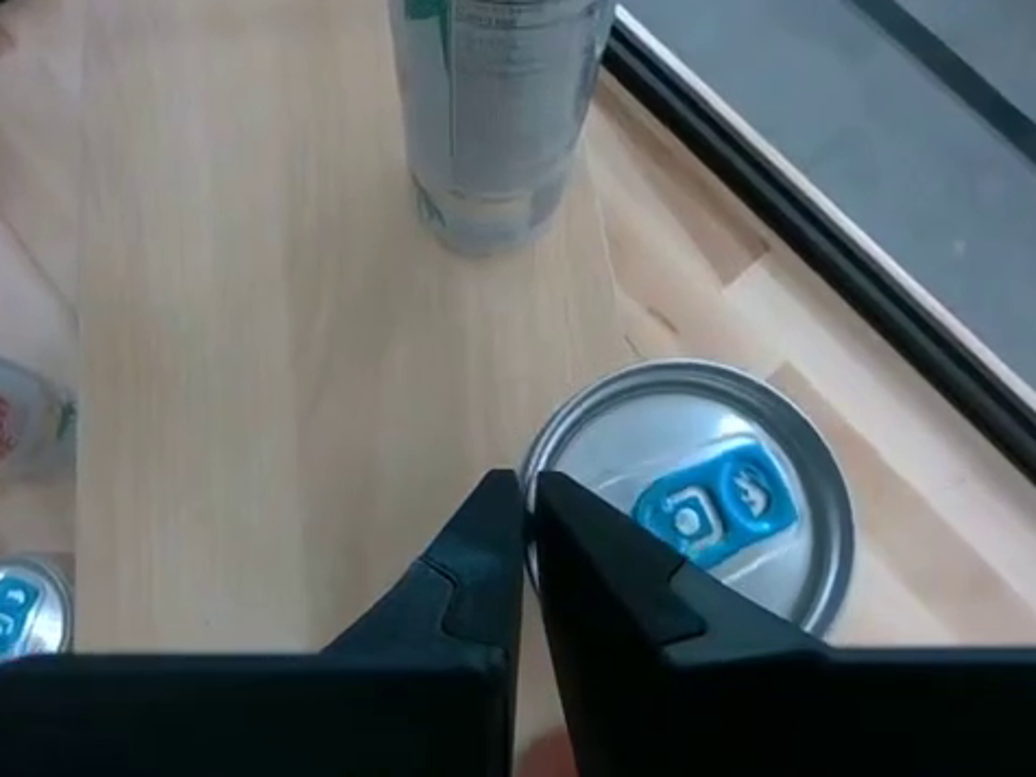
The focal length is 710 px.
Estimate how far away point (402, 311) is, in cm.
25.9
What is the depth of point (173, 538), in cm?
23.8
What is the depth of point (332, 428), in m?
0.248
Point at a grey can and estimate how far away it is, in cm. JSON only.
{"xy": [679, 437], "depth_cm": 12.0}
